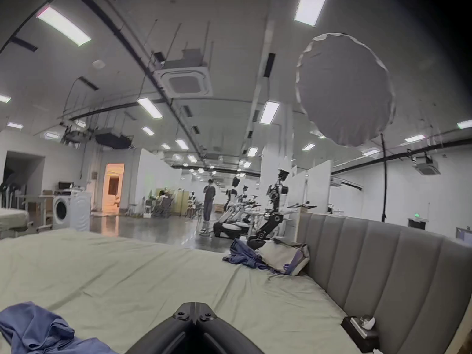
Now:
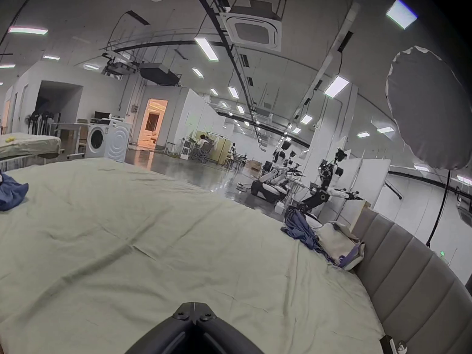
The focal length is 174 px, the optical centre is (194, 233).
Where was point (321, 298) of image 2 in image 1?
[254, 306]
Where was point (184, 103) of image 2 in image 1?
[139, 163]
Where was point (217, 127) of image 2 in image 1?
[174, 180]
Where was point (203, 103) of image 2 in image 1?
[157, 160]
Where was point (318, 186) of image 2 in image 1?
[271, 210]
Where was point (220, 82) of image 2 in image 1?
[169, 136]
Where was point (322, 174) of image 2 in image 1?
[271, 198]
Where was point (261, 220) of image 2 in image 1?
[201, 257]
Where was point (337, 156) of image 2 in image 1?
[280, 177]
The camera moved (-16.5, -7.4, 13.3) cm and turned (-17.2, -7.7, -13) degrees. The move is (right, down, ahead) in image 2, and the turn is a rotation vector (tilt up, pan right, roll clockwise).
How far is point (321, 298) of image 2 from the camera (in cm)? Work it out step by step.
Match in image 1: (254, 306)
Lens distortion: too large to triangulate
Estimated depth ~ 42.3 cm
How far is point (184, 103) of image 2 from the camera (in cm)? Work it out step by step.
Match in image 1: (139, 163)
Lens distortion: too large to triangulate
Estimated depth ~ 560.8 cm
